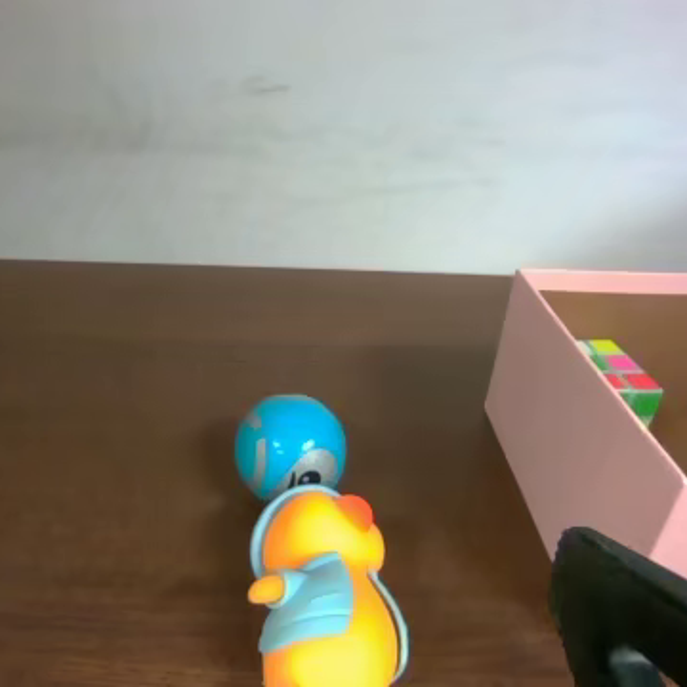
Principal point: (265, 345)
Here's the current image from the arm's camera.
Relative to the point where the closed fingertips meet, find the position of the blue ball along the camera axes x right, y down, z forward. Give the answer in cm.
=> 1.4, 1.2, 21.9
Where in 3D space is the duck, relative to the camera? Use the camera axes x right, y down, z forward and give the answer in cm.
=> 2.6, 10.5, 22.2
